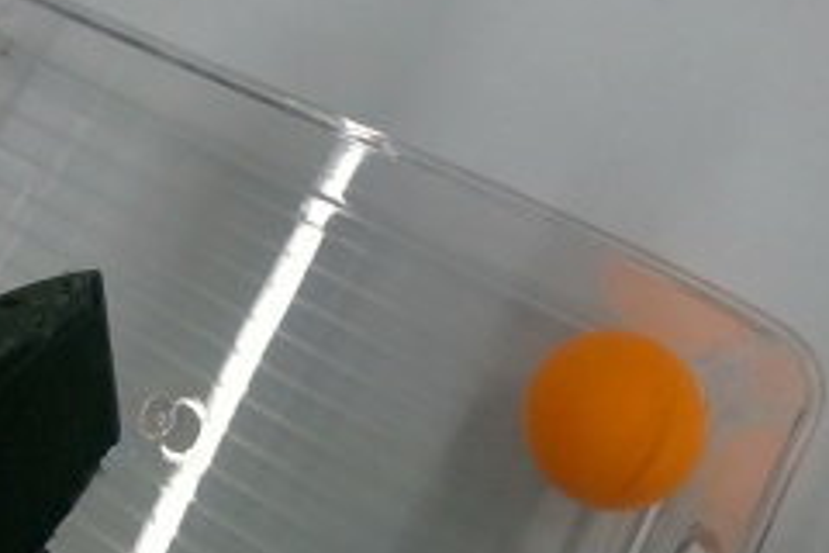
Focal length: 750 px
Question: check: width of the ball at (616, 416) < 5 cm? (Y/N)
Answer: Y

